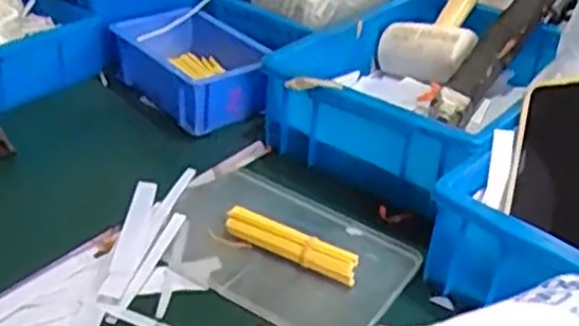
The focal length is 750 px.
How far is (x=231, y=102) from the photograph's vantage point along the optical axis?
2.137ft

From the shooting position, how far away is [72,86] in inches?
27.50

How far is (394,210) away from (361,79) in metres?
0.180

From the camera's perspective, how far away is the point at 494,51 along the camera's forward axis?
2.181 ft

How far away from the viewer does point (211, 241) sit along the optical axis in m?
0.534

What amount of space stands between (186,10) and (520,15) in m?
0.324

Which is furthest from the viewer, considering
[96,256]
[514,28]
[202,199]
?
[514,28]

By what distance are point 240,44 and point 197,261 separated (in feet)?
1.048

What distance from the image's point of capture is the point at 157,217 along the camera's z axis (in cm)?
54.3

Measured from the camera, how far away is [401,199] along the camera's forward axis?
57.5cm

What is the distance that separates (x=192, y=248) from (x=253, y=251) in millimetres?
43

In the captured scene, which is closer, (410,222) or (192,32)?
(410,222)

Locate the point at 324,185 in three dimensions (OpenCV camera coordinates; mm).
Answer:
(29, 19, 623)

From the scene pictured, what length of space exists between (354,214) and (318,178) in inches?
1.72

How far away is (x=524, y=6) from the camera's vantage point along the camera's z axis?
698mm

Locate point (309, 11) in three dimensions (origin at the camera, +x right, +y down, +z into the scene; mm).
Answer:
(20, -148, 729)

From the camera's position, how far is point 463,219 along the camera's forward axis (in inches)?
18.91

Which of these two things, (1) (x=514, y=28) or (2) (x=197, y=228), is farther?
(1) (x=514, y=28)

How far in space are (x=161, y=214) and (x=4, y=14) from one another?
270mm

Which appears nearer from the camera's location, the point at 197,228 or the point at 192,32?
the point at 197,228

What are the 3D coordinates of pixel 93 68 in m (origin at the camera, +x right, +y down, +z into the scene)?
(-0.184, -0.089, 0.709)

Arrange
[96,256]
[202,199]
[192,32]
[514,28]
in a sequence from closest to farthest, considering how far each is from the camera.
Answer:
[96,256] < [202,199] < [514,28] < [192,32]

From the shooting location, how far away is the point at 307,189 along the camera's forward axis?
0.630 metres
